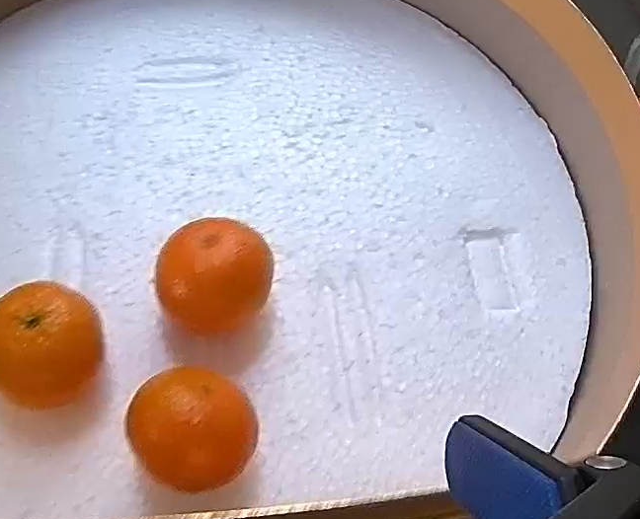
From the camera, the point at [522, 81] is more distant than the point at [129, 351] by 7.4 centimetres.
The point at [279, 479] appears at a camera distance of 25.5 centimetres.
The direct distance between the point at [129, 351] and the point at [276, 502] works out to 8.0 centimetres.
